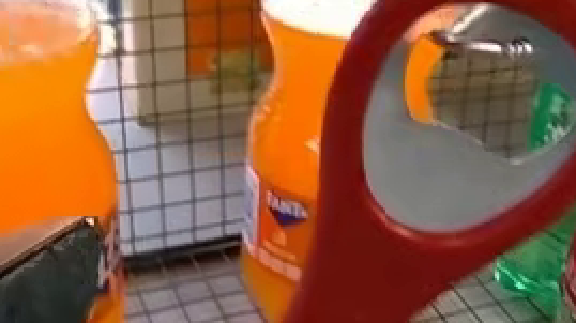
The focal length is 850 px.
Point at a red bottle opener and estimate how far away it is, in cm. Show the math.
Position in the image: (418, 204)
Edge pixels: (334, 81), (488, 262)
Apparent span = √((488 − 334)² + (262 − 81)²) = 238 px
Physical span ≈ 4.7 cm
Depth = focal length × physical span / apparent span = 850 × 4.7 / 238 = 16.8 cm
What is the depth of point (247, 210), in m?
0.288
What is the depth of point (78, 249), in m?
0.095
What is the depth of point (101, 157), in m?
0.242
